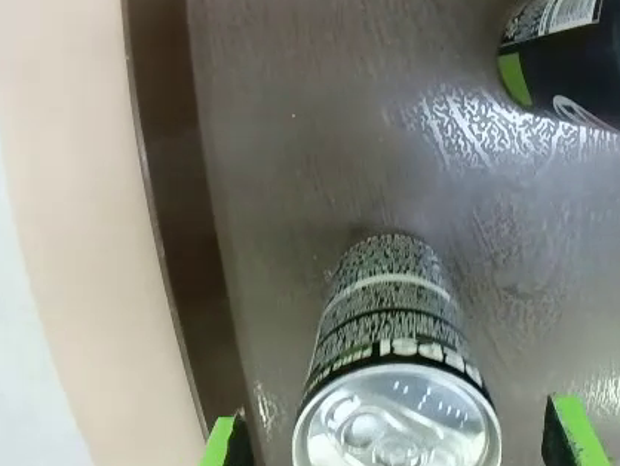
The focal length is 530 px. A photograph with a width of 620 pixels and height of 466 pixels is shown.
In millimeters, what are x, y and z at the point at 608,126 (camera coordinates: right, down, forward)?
(79, -30, 127)

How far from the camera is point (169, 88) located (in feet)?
0.674

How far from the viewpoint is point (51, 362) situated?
0.873ft

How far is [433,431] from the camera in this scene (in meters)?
0.119

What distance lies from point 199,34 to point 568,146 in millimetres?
161

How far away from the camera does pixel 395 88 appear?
0.682 ft

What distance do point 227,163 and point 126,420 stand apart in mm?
154

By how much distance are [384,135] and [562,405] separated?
131 millimetres

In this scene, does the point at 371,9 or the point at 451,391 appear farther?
the point at 371,9

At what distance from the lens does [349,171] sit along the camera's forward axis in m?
0.220

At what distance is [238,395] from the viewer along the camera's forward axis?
251 mm

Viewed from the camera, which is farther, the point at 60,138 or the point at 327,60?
the point at 60,138

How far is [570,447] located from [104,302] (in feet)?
0.720

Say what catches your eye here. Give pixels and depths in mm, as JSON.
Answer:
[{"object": "Pepsi can", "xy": [395, 385], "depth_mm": 117}]

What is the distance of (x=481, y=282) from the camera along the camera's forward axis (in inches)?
8.98

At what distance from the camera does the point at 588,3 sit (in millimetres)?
106

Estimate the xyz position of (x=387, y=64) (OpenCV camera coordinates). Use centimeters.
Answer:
(3.0, -6.8, 20.6)

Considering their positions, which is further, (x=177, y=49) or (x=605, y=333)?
(x=605, y=333)
